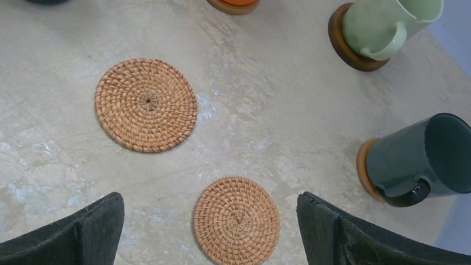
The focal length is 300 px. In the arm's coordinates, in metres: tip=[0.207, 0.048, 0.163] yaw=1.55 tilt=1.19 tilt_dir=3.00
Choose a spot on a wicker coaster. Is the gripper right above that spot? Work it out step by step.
Wicker coaster: at (147, 110)
Going straight down, the gripper lands at: (168, 224)
Offset right in the picture: about -0.028 m
Offset up in the picture: about 0.116 m
Picture right, in the arm's axes = (cos(yaw), sin(yaw)) = (cos(1.55), sin(1.55)) = (0.021, 1.000)
Picture up, in the arm's axes = (-sin(yaw), cos(yaw)) = (-1.000, 0.021)
Move = offset right * picture right + offset up * picture up = -0.028 * (0.021, 1.000) + 0.116 * (-1.000, 0.021) = (-0.117, -0.026) m
Goal = tip + move = (0.207, 0.048) + (-0.117, -0.026) = (0.090, 0.022) m
Distance to move = sqrt((-0.117)^2 + (-0.026)^2) = 0.120 m
Lined up (within 0.02 m)? 0.120 >= 0.02, so no
